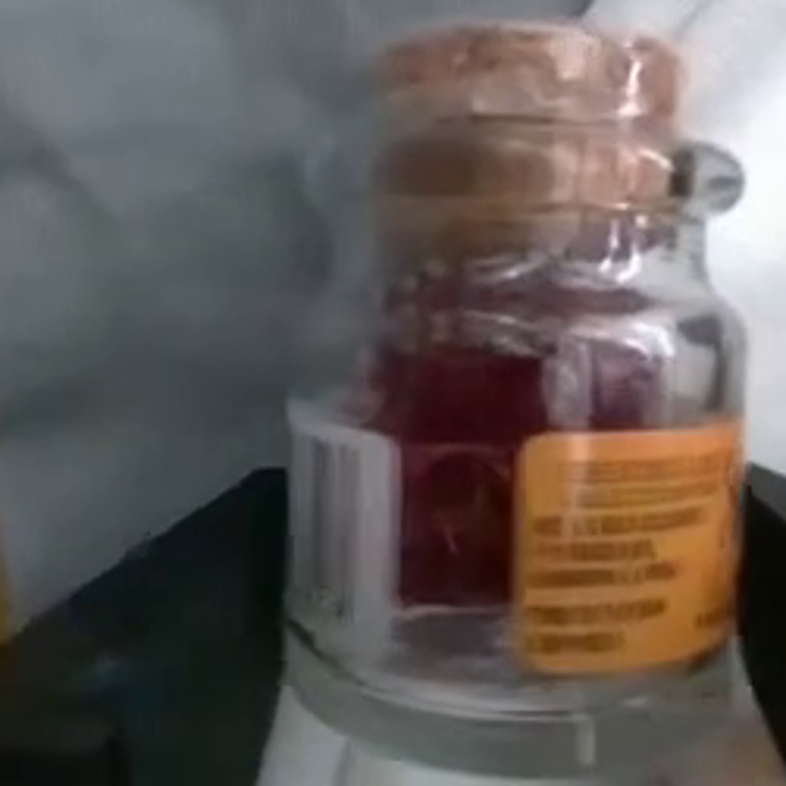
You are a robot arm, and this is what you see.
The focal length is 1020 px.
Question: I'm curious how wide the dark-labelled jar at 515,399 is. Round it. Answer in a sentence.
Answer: The dark-labelled jar at 515,399 measures 4 cm across.

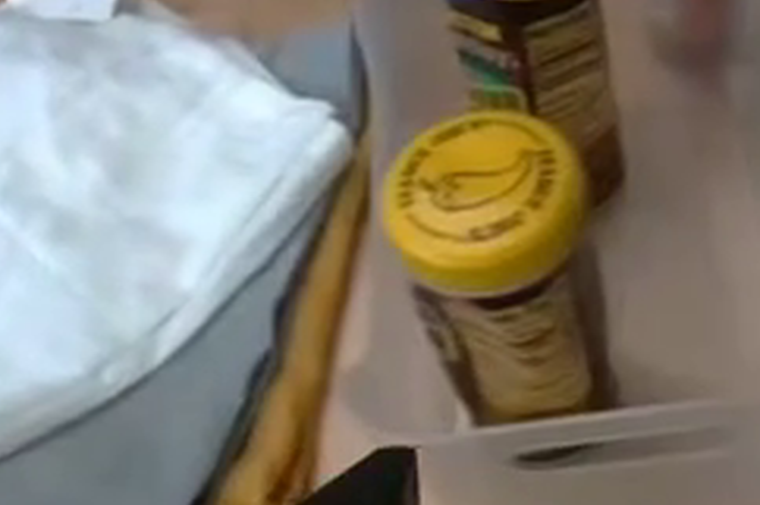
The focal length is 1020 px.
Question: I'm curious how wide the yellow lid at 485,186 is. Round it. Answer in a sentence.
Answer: The yellow lid at 485,186 measures 5 cm across.

